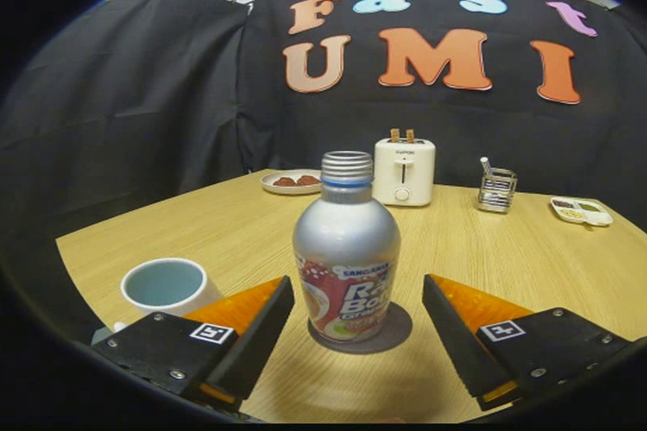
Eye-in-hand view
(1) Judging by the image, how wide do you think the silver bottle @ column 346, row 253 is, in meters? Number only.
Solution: 0.068
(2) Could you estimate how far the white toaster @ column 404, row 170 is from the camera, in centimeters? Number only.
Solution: 59.5
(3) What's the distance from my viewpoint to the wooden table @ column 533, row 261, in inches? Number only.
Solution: 12.3
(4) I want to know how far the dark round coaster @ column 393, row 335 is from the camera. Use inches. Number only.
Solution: 8.1
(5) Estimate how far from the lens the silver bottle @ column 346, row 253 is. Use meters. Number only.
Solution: 0.145
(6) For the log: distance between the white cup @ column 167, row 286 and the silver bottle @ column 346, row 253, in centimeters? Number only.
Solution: 16.6
